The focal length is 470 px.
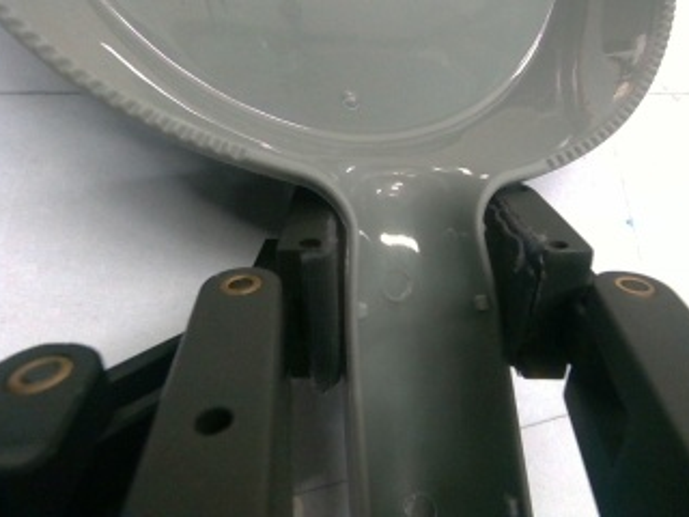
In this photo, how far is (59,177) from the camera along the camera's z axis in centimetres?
9.9

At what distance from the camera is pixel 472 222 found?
0.10 meters

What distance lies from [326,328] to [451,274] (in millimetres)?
28

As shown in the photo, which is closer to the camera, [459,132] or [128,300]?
[128,300]

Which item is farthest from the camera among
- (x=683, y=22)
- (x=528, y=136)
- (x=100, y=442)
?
(x=683, y=22)

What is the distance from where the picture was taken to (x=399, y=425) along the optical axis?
8.2 cm

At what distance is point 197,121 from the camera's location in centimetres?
9.2

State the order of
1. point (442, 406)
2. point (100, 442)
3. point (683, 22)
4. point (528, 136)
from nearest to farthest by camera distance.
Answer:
point (100, 442)
point (442, 406)
point (528, 136)
point (683, 22)

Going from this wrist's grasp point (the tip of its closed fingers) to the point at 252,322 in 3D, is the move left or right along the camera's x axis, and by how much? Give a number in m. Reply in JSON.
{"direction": "left", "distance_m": 0.027}

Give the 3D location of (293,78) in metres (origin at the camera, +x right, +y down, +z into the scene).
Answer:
(-0.012, -0.045, 0.118)

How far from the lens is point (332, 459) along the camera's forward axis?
0.10m

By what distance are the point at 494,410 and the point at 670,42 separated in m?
0.15

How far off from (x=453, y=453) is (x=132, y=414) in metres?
0.05

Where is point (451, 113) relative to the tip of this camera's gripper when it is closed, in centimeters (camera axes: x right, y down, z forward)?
(1.6, -3.5, 2.0)

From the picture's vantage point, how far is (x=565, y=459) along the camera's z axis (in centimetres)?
11.7

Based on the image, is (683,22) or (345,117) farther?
(683,22)

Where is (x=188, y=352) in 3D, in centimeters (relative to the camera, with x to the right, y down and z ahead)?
(-2.1, 1.3, 6.5)

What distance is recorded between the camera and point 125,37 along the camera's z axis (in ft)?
0.34

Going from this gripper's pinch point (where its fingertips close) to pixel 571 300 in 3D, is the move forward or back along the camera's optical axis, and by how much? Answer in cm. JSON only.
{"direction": "back", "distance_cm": 2.7}

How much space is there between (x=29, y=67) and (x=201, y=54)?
0.113 ft

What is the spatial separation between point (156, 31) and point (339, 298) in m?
0.07

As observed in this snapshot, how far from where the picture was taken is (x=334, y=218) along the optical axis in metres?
0.09

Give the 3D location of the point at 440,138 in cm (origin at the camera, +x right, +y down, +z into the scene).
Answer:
(2.5, -3.1, 12.0)

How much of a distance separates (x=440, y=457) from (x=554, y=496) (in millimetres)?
56

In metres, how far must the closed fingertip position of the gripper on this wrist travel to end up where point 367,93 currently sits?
0.04

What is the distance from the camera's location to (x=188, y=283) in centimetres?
10.2
